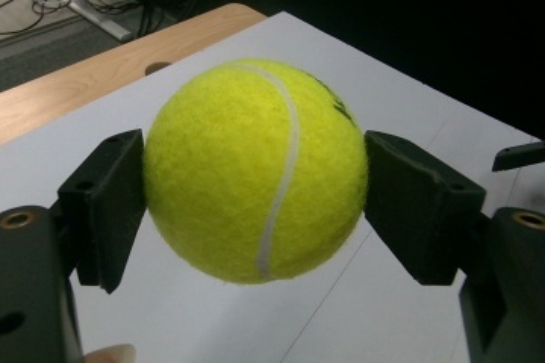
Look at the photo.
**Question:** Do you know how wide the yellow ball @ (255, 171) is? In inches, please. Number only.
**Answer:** 2.2

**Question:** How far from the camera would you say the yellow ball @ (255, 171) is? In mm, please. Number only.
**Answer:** 66

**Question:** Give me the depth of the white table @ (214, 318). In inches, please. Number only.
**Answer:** 9.1

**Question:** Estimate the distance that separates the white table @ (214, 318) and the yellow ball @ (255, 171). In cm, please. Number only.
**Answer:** 19.3

